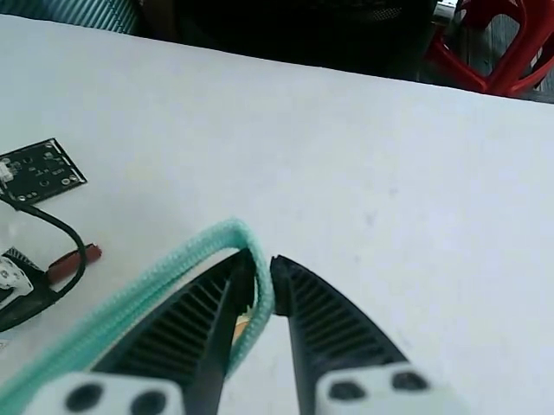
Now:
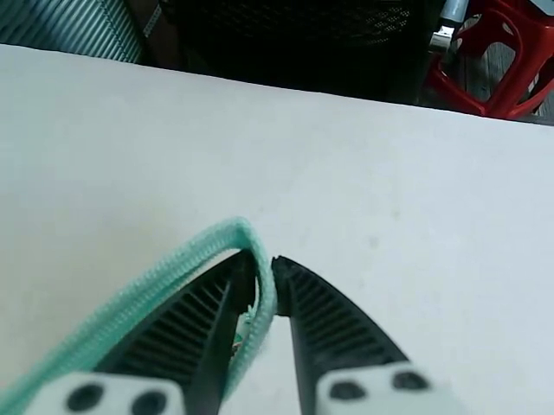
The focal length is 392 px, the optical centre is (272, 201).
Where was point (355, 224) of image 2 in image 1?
[353, 201]
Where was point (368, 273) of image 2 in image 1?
[364, 249]
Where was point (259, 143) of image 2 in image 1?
[258, 119]
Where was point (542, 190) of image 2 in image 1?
[538, 168]
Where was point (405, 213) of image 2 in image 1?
[402, 190]
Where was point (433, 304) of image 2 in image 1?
[427, 279]
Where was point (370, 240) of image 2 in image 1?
[367, 217]
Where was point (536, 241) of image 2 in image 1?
[530, 219]
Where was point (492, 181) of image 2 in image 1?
[490, 158]
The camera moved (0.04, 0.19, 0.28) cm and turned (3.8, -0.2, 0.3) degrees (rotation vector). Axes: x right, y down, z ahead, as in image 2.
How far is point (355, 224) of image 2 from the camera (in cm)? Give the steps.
Same point in image 1: (353, 201)
Lens distortion: small
Corrected for the turn = (353, 201) rotated by (-3.8, 0.2, -0.3) degrees = (355, 227)
Parallax in y = 227 − 224 = 3 px, too small to triangulate
Estimated depth ≈ 29.0 cm
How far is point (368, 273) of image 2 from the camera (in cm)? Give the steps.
Same point in image 1: (364, 249)
Lens distortion: small
Corrected for the turn = (364, 249) rotated by (-3.8, 0.2, -0.3) degrees = (367, 275)
Parallax in y = 275 − 273 = 2 px, too small to triangulate
Estimated depth ≈ 28.1 cm
